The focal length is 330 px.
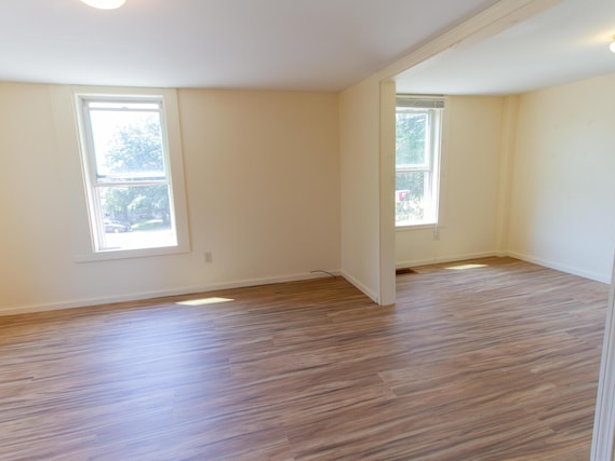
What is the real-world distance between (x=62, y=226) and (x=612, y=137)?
19.1 feet

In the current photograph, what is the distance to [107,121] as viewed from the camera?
3299 millimetres

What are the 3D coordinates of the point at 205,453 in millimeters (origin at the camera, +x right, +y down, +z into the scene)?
(-505, 1108, 1604)

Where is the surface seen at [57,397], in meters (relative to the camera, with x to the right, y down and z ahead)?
(-1.56, 1.05, 2.01)

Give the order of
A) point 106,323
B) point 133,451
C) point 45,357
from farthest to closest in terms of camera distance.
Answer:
1. point 106,323
2. point 45,357
3. point 133,451

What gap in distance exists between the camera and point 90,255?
335 cm

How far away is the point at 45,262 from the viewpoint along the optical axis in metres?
3.25

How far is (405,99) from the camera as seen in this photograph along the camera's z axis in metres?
4.08

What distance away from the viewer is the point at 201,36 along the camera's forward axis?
206 cm

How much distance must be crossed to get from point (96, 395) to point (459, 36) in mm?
3217

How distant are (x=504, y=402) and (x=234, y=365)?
67.6 inches

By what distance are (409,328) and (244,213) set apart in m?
2.14

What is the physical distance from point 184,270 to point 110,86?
2010mm

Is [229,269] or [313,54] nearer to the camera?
[313,54]

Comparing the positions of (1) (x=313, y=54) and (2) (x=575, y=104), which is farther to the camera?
(2) (x=575, y=104)

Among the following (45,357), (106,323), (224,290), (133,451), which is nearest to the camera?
(133,451)

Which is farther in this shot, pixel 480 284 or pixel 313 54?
pixel 480 284

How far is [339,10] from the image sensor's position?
1.79 meters

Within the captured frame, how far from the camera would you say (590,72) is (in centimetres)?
342

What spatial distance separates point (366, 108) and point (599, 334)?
107 inches

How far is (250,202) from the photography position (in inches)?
148

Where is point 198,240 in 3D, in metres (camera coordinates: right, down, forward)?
(-1.24, 0.11, 3.67)

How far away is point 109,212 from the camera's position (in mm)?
3458
